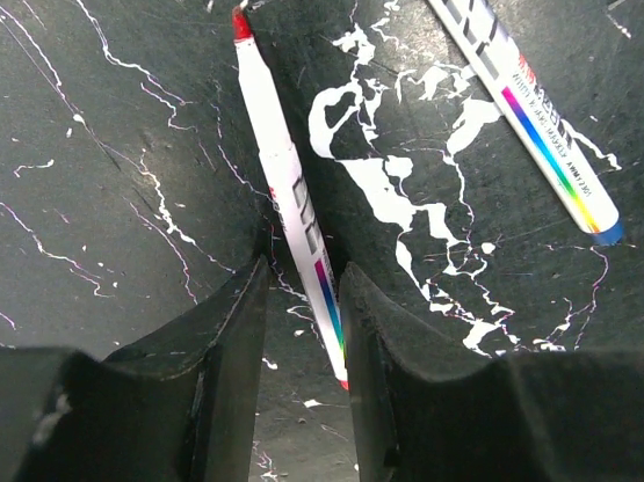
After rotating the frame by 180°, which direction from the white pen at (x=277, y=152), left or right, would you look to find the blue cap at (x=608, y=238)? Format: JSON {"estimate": "left"}
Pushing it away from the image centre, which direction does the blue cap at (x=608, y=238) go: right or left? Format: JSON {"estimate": "right"}
